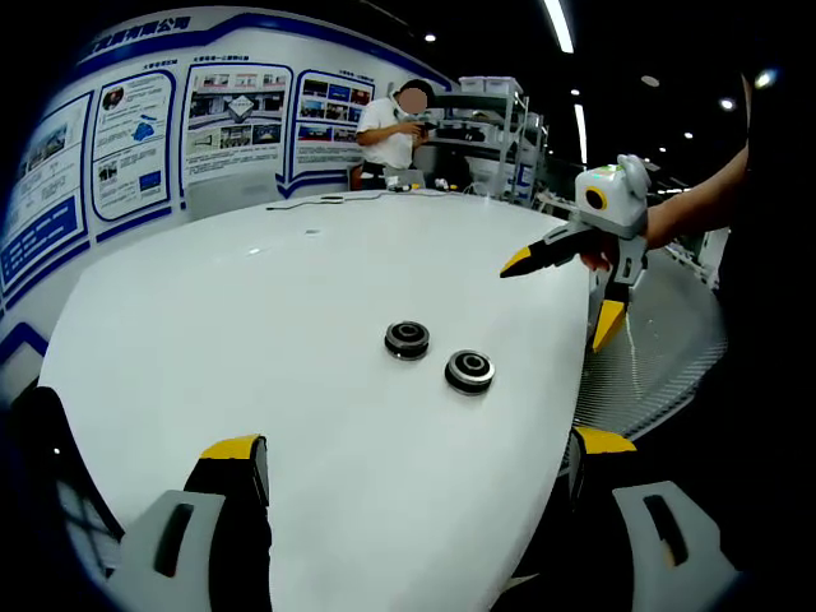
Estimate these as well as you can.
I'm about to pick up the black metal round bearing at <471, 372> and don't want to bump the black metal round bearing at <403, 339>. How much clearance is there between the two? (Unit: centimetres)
approximately 2.8 centimeters
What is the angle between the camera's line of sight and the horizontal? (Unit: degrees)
approximately 30 deg
